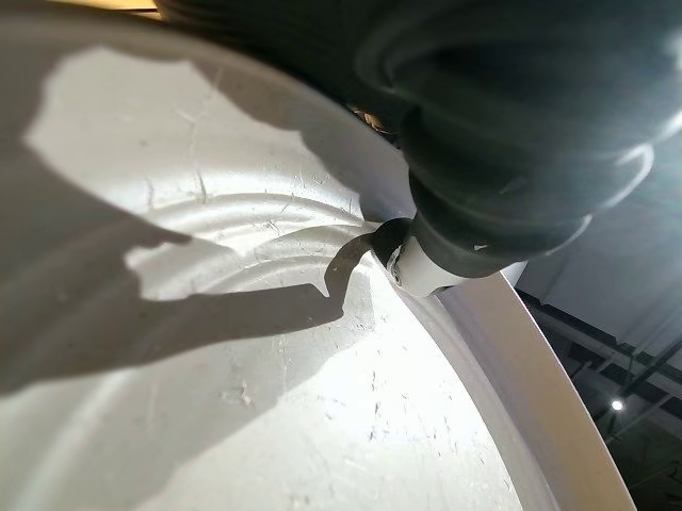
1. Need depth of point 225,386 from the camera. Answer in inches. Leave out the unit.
3.5
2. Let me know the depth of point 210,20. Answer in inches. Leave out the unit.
2.6
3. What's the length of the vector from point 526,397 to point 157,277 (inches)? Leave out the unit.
6.6
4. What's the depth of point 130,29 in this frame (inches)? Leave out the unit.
2.4
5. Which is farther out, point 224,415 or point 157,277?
point 224,415
